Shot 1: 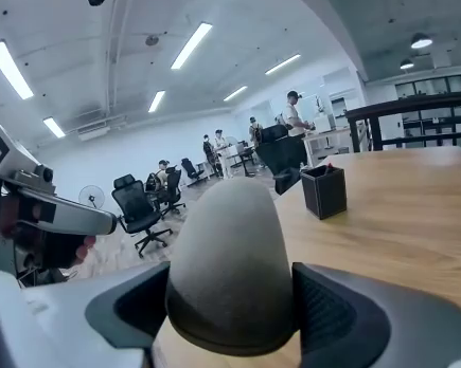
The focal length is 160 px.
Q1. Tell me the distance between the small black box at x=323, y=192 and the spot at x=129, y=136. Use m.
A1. ~5.96 metres

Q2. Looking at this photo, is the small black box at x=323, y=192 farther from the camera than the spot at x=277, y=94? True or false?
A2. false

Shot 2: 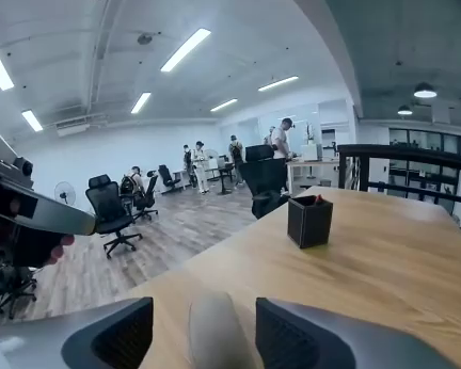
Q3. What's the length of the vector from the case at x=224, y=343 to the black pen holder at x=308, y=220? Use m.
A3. ~0.34 metres

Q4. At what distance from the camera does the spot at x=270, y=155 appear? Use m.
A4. Roughly 1.91 metres.

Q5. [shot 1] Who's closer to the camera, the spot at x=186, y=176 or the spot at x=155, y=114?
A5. The spot at x=155, y=114 is in front.

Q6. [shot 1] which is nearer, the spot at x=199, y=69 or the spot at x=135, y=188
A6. The spot at x=135, y=188 is nearer.

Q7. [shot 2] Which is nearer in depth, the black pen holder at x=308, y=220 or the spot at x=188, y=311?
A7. The spot at x=188, y=311, I think.

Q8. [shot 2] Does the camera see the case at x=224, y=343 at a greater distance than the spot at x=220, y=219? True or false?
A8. false

